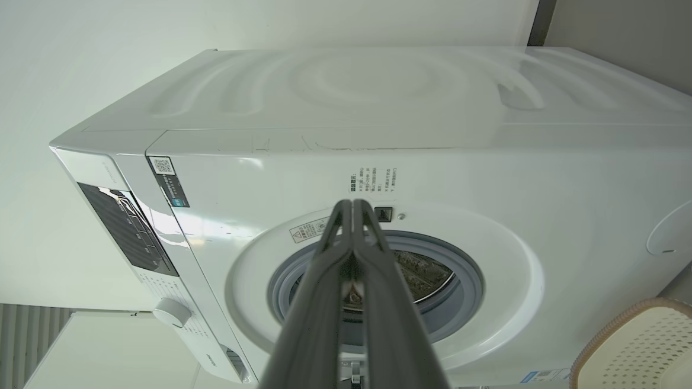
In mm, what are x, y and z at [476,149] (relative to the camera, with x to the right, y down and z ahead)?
(129, -45, 287)

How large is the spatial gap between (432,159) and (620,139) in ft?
0.689

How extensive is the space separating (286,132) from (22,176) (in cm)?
138.5

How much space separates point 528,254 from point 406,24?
65.9cm

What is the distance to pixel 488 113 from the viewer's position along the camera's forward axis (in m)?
0.356

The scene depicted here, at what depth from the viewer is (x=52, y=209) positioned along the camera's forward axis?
1.163 meters

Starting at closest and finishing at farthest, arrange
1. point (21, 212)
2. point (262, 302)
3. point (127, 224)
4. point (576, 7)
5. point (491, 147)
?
point (491, 147), point (127, 224), point (262, 302), point (576, 7), point (21, 212)

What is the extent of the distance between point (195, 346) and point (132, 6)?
2.786ft

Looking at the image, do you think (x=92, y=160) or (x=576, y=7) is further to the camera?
(x=576, y=7)

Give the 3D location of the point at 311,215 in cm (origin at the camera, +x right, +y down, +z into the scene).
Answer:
(-4.1, 2.5, 35.9)

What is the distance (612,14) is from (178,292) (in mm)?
953

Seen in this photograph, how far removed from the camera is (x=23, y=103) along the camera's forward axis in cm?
89.2

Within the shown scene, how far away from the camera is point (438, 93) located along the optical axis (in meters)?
0.419

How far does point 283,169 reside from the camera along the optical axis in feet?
0.981

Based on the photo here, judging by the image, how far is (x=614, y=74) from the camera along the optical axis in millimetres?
513

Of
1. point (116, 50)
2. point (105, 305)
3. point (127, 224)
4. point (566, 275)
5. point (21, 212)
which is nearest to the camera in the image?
point (127, 224)

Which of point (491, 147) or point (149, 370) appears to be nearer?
point (491, 147)

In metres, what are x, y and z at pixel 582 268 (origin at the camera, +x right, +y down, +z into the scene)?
(0.332, 0.104, 0.399)

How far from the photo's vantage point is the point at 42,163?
102.8 centimetres

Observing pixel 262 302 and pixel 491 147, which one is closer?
pixel 491 147

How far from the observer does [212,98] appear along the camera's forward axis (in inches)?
16.10

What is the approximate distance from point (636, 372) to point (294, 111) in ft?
2.273

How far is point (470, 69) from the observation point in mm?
537
